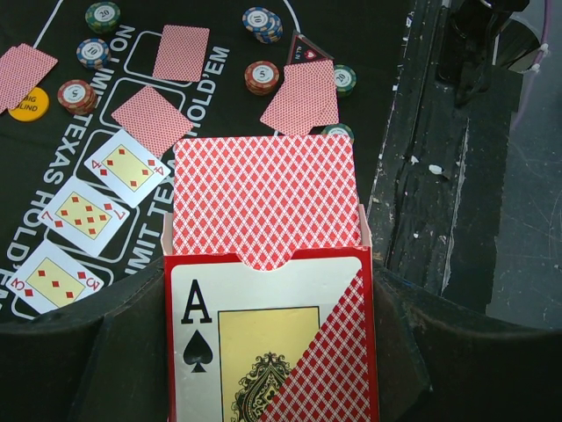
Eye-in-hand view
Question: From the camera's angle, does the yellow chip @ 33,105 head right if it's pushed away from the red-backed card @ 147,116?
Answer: no

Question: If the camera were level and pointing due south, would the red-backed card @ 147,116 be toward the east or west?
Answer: east

